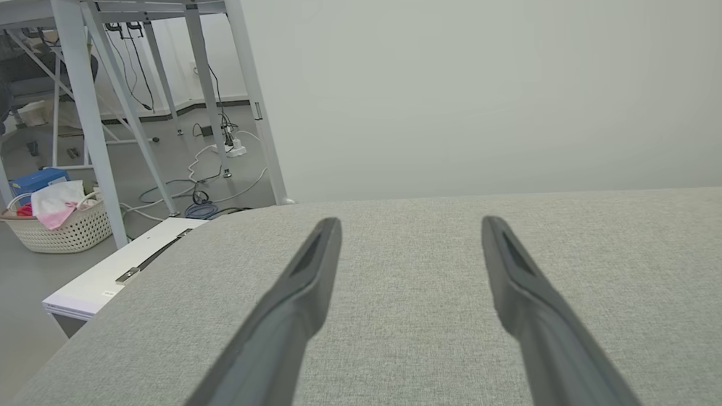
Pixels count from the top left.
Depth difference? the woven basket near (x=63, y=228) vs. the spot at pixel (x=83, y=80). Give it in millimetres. 250 mm more distance.
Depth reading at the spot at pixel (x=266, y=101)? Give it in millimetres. 713 mm.
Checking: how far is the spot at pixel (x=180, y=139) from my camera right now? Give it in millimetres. Its depth is about 2423 mm.
